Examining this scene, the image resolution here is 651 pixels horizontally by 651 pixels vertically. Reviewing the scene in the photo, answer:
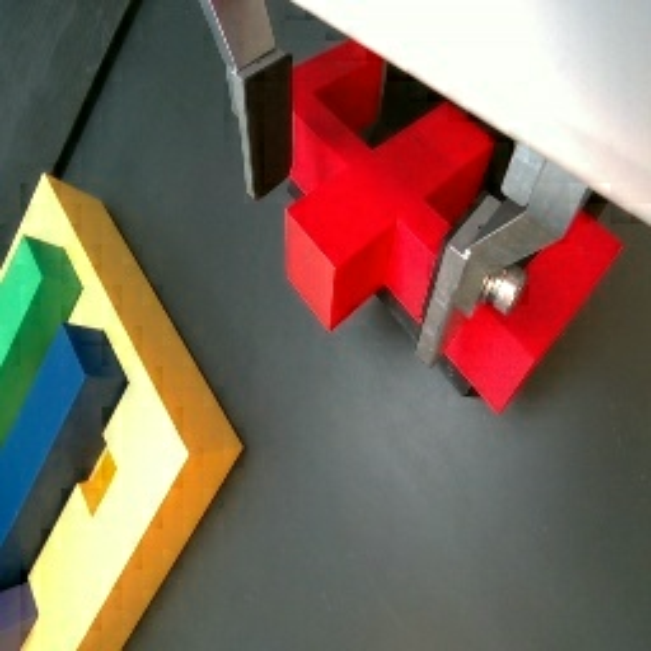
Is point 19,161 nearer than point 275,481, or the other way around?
point 275,481

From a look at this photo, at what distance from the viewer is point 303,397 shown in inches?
9.89

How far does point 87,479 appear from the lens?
0.270 m

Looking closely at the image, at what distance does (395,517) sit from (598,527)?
0.308 feet

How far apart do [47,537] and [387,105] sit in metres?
0.308

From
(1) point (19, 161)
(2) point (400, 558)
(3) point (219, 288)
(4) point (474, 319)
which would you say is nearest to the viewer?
(4) point (474, 319)

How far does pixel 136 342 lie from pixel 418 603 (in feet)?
0.667

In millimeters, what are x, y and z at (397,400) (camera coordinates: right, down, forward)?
(45, 31, 224)

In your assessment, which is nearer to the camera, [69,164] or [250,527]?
[250,527]

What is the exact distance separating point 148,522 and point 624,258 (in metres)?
0.267

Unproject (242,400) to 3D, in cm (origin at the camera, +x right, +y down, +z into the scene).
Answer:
(-5.1, 3.7, 27.2)

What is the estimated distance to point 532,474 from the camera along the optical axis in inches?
7.52

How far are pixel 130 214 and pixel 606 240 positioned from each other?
33.9 cm

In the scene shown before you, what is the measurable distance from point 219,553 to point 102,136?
307mm

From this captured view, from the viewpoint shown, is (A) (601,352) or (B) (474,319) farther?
(A) (601,352)

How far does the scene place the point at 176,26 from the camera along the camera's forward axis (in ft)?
1.130

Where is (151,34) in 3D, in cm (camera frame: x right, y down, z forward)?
(-15.2, -20.1, 35.9)

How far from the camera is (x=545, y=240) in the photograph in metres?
0.097

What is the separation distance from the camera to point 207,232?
303 millimetres

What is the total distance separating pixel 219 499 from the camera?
0.272 metres

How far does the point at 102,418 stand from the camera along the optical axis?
25.0cm

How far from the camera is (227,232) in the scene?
0.294 m

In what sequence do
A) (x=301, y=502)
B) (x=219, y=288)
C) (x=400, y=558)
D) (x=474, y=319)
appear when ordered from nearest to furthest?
(x=474, y=319) → (x=400, y=558) → (x=301, y=502) → (x=219, y=288)
